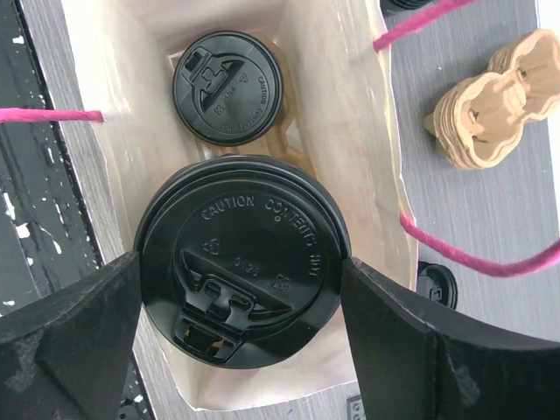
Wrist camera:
What is the distance that the fingertips are from the lidded black coffee cup (cm)?
Answer:
roughly 0.8 centimeters
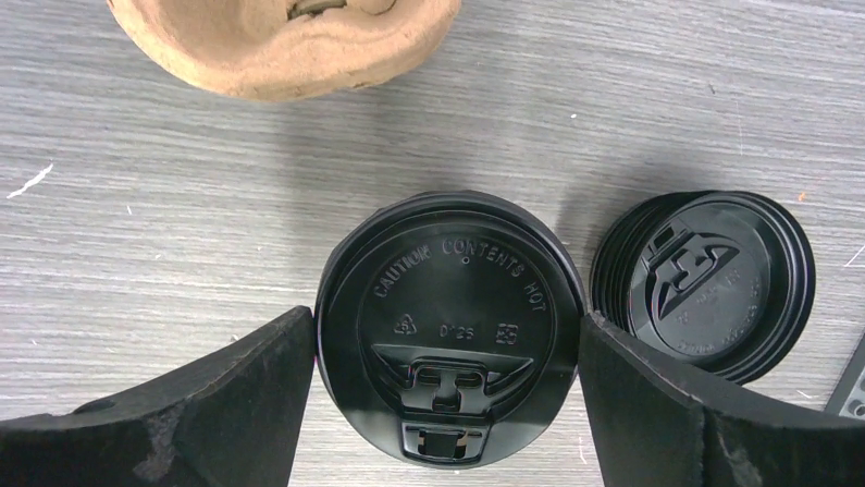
What is the distance that the fingertips are from the black lid at 445,325 (cm)?
Answer:
roughly 0.9 centimeters
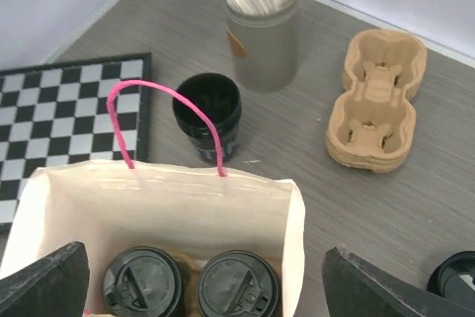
What is the distance that the fingertips are from the cream paper bag at 165,198 (cm)?
Answer:
roughly 24.3 centimeters
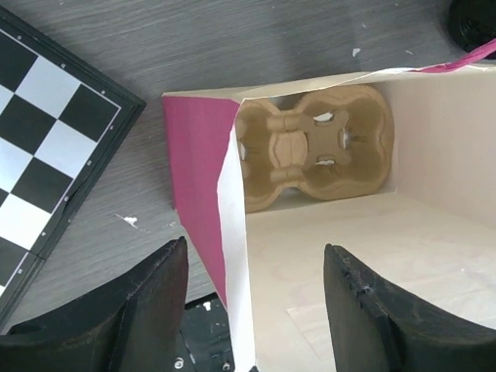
What is the distance that the fingertips are from the brown pulp carrier at 311,146 (cm)?
Answer:
roughly 27.4 centimeters
